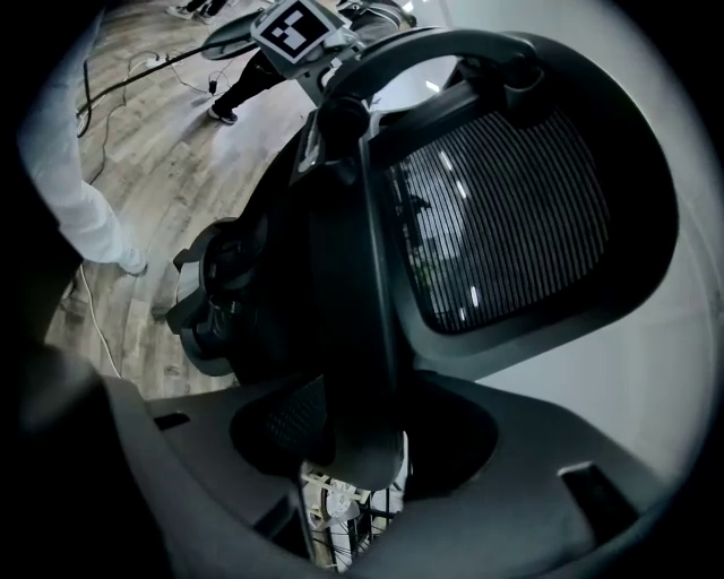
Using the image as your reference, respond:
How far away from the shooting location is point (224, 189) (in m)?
0.840
